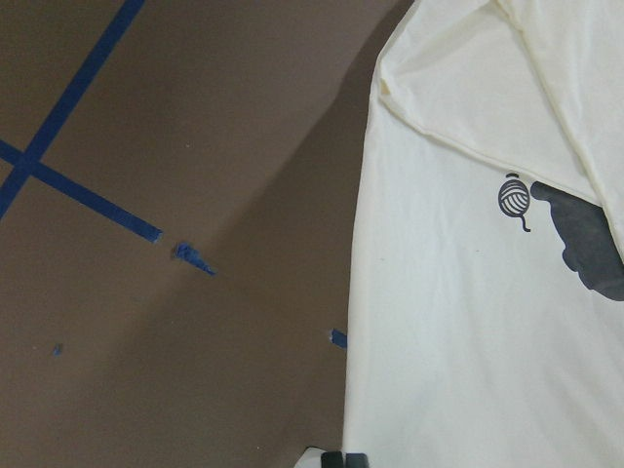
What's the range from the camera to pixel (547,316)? 381 millimeters.
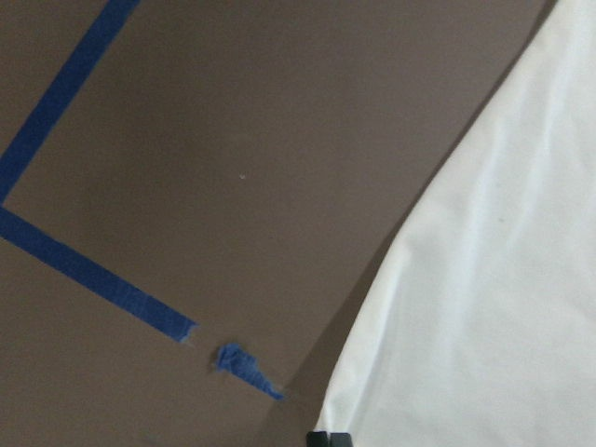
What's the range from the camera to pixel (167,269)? 173 millimeters.
